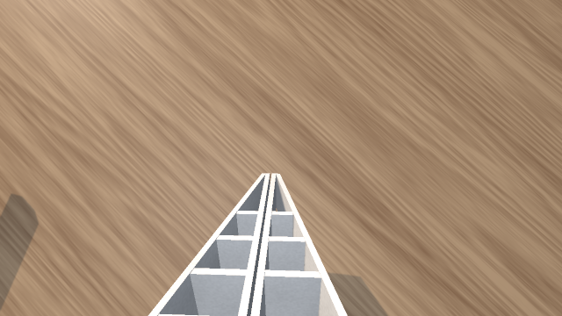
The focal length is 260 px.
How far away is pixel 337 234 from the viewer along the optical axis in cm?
13.2

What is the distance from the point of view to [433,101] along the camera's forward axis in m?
0.148

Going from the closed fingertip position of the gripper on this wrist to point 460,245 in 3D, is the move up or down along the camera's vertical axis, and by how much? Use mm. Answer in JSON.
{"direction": "down", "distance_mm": 31}

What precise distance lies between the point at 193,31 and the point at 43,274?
14.1cm

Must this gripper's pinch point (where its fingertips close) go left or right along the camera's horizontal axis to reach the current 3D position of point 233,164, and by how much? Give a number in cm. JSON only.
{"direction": "left", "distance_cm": 2.1}

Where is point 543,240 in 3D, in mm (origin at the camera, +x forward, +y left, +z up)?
(138, -138, -44)

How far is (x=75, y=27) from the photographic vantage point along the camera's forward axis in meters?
0.143

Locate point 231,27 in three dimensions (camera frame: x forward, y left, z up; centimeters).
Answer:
(14.9, 2.8, 7.4)

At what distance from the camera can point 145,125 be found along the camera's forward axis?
0.446ft

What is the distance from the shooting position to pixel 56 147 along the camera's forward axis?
0.131 meters

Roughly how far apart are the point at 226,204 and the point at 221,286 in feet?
0.234

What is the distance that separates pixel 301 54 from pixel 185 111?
71 millimetres

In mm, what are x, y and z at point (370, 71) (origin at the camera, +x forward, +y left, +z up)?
(149, -51, 49)

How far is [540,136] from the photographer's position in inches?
5.83

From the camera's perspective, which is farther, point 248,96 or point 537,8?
point 537,8

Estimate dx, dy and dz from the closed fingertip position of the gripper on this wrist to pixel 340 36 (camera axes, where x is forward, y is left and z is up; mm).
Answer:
(43, -38, 84)

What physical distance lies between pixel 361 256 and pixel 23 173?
17.1 centimetres

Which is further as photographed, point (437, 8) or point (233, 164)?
point (437, 8)

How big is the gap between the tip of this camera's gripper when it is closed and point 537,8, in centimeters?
20.3

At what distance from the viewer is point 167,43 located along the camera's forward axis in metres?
0.145

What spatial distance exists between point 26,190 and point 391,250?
181 mm

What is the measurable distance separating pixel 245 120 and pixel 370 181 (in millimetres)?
73

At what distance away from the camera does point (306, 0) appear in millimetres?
155

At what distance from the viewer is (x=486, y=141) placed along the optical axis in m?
0.146
